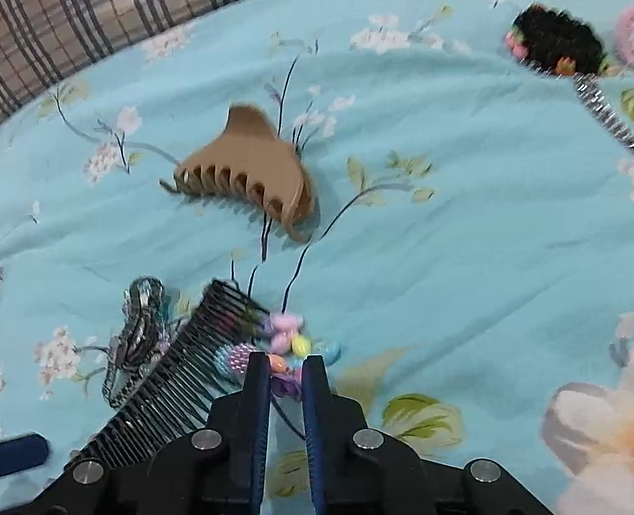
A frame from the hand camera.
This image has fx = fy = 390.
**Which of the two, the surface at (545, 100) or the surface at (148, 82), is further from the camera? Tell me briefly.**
The surface at (148, 82).

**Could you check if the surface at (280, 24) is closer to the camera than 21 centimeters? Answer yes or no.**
No.

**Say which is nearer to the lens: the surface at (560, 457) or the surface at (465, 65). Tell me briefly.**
the surface at (560, 457)

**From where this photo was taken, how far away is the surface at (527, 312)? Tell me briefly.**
12.4 centimeters.

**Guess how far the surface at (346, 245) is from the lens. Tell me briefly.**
Depth: 17.2 centimeters.

